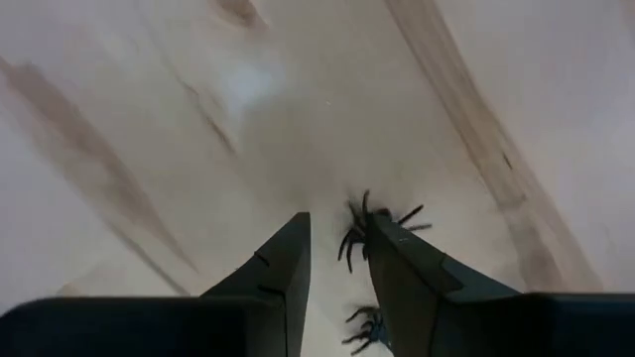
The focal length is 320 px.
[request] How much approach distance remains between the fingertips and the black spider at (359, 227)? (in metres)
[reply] 0.008
